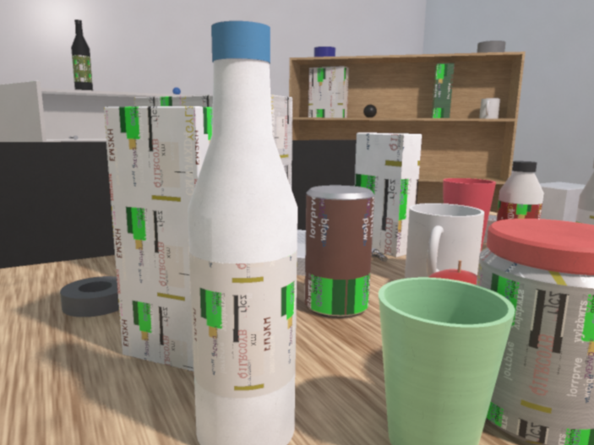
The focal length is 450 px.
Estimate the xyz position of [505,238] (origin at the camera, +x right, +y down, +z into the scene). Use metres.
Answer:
(0.121, 0.009, 0.260)

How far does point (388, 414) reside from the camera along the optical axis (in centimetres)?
26.1

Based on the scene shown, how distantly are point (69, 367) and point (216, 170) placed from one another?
22.3cm

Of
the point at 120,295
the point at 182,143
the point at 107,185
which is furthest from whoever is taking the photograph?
the point at 107,185

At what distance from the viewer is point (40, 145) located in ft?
2.55

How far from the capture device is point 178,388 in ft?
1.03

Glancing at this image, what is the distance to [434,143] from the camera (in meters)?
1.93

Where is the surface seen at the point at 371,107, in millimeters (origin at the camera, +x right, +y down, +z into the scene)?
(308, -478, 1855)

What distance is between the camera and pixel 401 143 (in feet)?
1.98

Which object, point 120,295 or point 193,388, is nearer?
point 193,388

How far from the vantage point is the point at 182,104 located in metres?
0.43

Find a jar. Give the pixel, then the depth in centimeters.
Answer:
(560, 329), 24.2 centimeters

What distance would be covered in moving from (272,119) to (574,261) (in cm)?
26.5

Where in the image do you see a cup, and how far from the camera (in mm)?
[440,366], 222 mm

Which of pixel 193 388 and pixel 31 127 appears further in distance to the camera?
pixel 31 127

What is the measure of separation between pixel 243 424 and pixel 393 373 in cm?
8.6

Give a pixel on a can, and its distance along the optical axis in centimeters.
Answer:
[338,250], 41.5 centimeters

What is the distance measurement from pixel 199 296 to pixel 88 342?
201mm

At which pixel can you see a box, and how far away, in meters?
(389, 185), 0.630 meters

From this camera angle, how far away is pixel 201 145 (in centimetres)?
30.2

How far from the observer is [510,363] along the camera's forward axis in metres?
0.26
